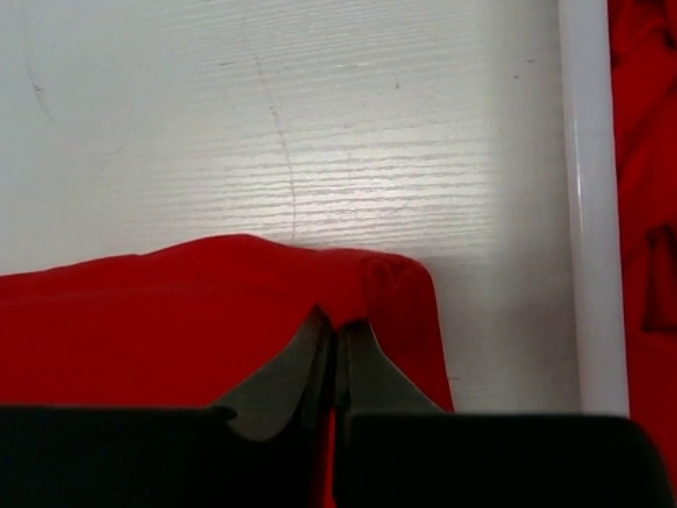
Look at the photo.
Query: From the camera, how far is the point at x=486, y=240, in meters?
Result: 0.257 meters
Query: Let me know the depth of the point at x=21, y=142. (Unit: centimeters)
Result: 29.1 centimeters
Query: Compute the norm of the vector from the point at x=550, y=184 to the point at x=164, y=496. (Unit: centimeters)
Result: 25.3 centimeters
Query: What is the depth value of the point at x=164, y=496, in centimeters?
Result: 3.1 centimeters
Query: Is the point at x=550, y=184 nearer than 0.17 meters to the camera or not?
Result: no
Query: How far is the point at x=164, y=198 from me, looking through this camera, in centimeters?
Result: 28.0 centimeters
